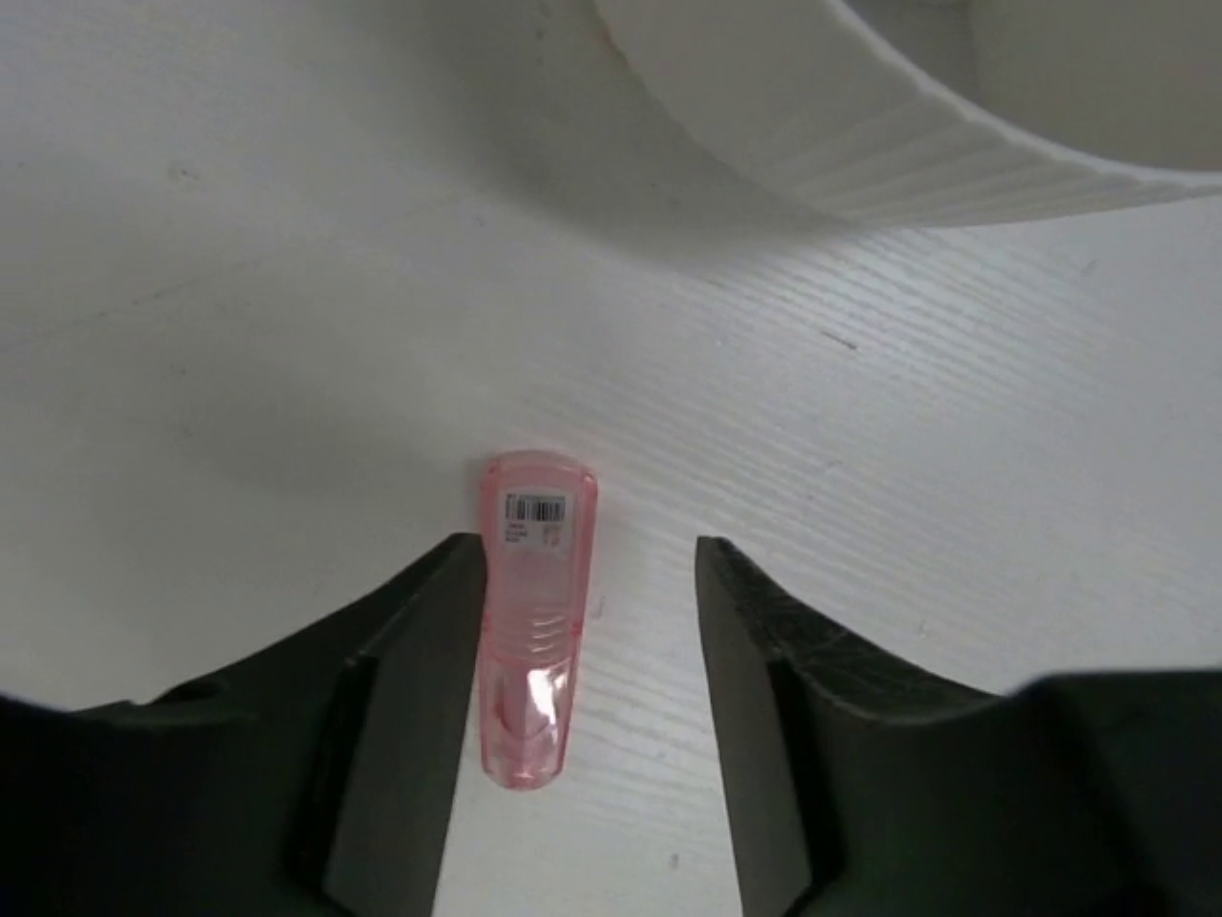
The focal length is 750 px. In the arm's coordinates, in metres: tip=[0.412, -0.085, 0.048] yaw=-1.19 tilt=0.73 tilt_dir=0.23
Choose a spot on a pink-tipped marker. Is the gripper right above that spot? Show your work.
Pink-tipped marker: pixel (537, 495)
Spot straight below the gripper: (575, 516)
Gap right in the picture: about -0.009 m
Gap up in the picture: about 0.005 m
Picture right, in the arm's axes = (cos(yaw), sin(yaw)) = (cos(-1.19), sin(-1.19)) = (0.372, -0.928)
Picture up, in the arm's axes = (-sin(yaw), cos(yaw)) = (0.928, 0.372)
Move = gap right * picture right + gap up * picture up = -0.009 * (0.372, -0.928) + 0.005 * (0.928, 0.372) = (0.001, 0.010) m
Goal = tip + move = (0.412, -0.085) + (0.001, 0.010) = (0.413, -0.075) m
Length of the move = sqrt(0.001^2 + 0.010^2) = 0.010 m
Lined up (within 0.02 m)? 0.010 < 0.02, so yes
